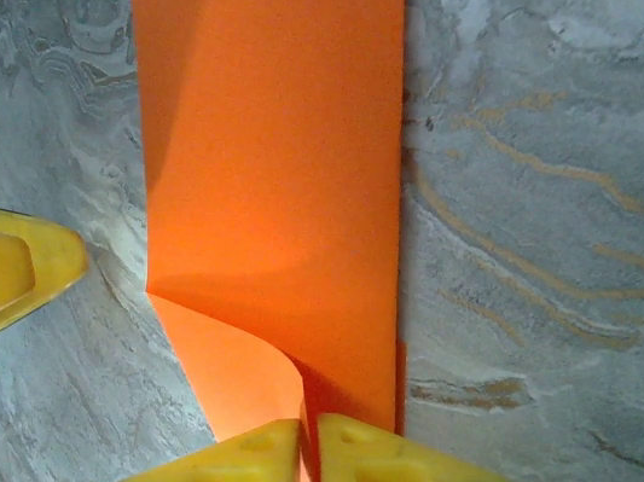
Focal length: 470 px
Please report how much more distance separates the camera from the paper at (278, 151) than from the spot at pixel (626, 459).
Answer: 4.2 centimetres.
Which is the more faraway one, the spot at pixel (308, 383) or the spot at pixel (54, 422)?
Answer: The spot at pixel (54, 422).
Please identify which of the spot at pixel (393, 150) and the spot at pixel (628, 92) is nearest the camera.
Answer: The spot at pixel (628, 92).
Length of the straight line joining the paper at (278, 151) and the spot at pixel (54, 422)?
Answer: 18.6 centimetres.
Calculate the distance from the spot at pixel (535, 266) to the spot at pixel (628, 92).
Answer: 3.1 centimetres.
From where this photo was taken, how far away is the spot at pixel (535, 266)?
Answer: 8.4 centimetres.
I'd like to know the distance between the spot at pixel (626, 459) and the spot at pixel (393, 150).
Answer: 6.8 centimetres.
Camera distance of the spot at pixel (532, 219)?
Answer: 8.4 centimetres.
